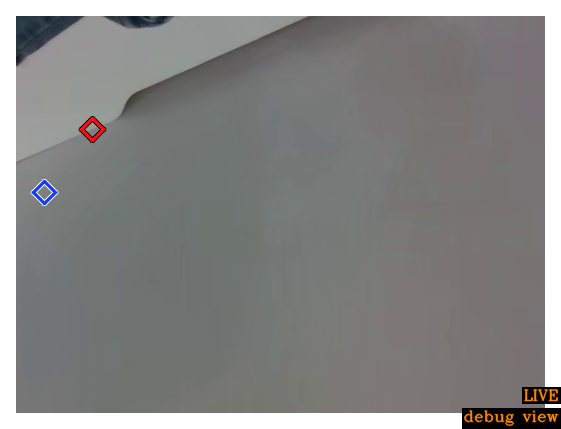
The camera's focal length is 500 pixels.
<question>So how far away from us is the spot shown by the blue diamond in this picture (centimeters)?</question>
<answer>approximately 58.8 centimeters</answer>
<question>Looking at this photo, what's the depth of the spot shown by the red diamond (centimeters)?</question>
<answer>approximately 60.2 centimeters</answer>
